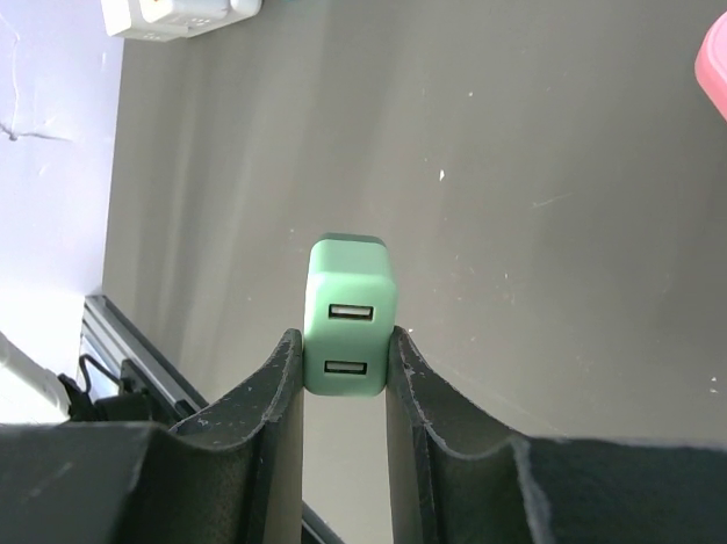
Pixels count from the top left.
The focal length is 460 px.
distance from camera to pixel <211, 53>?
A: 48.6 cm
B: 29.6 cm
A
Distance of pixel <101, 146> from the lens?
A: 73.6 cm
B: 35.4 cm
A
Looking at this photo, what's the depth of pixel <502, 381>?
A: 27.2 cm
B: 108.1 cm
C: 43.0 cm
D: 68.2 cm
A
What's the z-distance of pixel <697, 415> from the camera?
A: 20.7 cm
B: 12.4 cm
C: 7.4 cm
A
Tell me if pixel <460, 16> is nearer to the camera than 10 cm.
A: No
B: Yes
A
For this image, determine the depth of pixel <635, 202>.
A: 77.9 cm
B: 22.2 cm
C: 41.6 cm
B
